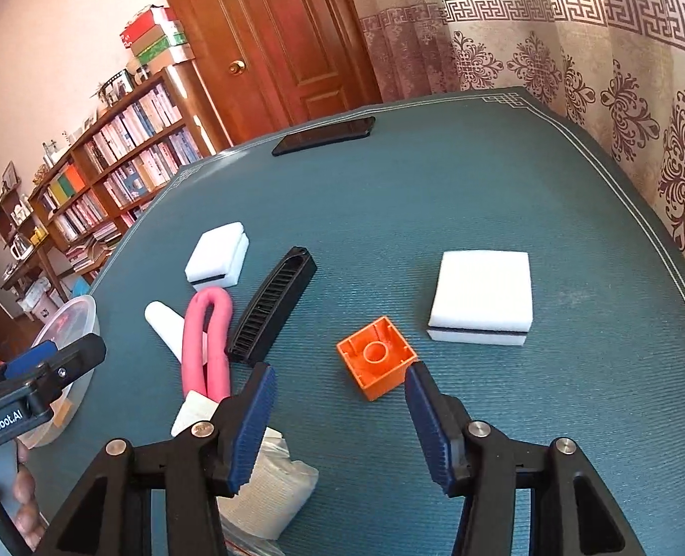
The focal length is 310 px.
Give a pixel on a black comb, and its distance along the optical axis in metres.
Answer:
[273,307], 0.211 metres

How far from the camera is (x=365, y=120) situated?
449 mm

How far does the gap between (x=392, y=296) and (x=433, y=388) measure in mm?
113

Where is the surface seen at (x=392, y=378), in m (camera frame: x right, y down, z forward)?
(0.025, 0.050, 0.146)

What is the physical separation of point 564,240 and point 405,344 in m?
0.15

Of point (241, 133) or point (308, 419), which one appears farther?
point (241, 133)

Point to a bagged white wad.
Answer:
[268, 487]

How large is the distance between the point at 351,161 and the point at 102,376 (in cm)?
38.1

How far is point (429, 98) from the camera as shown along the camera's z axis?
1.574 ft

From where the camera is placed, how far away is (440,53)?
57.8 centimetres

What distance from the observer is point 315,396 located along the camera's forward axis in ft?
0.55

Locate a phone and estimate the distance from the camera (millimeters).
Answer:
[325,136], 442 millimeters

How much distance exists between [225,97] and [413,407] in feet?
4.95

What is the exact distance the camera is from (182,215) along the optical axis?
436 mm

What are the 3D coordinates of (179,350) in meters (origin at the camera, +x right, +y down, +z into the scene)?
(-0.124, 0.055, 0.208)

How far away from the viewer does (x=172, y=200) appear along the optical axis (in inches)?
20.26

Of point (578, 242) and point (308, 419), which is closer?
point (308, 419)

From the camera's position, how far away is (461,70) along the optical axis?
0.47 m

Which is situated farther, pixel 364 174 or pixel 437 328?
pixel 364 174

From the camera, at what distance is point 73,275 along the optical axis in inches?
73.35

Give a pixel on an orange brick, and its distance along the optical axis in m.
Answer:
[377, 357], 0.158 m
